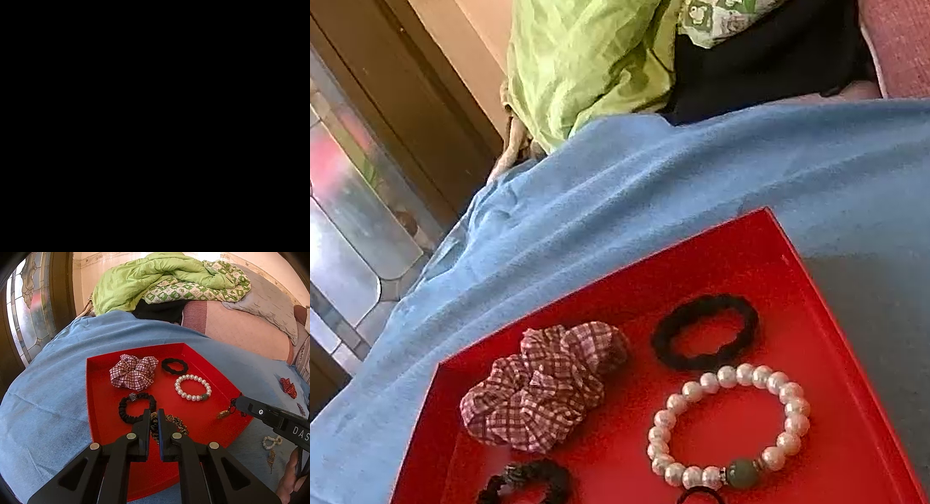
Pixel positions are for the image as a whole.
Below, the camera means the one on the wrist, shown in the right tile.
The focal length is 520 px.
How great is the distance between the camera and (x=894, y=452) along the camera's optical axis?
13.2cm

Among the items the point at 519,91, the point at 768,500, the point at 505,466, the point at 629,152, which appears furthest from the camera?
the point at 519,91

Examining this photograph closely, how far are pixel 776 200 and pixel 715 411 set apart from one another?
0.187m

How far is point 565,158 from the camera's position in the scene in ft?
2.032

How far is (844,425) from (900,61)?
1.289 feet

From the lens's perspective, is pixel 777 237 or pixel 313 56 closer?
pixel 777 237

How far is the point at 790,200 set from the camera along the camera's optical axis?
0.351 meters

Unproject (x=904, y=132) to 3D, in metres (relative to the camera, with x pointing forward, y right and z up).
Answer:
(0.366, 0.216, 0.108)

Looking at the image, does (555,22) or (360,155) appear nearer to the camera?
(555,22)

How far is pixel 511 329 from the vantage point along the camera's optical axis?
0.322 meters

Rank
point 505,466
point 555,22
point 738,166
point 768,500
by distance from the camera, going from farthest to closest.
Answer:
point 555,22 > point 738,166 > point 505,466 > point 768,500

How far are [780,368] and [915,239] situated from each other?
0.114 meters

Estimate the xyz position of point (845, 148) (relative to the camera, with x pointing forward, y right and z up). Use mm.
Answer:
(380, 171, 89)

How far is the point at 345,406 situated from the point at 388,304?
560mm

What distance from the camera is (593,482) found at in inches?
8.67

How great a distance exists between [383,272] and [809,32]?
2.845 feet

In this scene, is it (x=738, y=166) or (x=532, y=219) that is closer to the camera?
(x=738, y=166)

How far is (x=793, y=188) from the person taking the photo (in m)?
0.357

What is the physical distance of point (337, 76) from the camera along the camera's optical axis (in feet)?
3.066

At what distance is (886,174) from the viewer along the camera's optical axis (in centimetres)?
32.8

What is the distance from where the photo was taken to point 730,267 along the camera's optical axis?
0.982 ft

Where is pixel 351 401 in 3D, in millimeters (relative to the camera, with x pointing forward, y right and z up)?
(463, -275, -131)

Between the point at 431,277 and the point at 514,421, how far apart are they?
44.9 centimetres
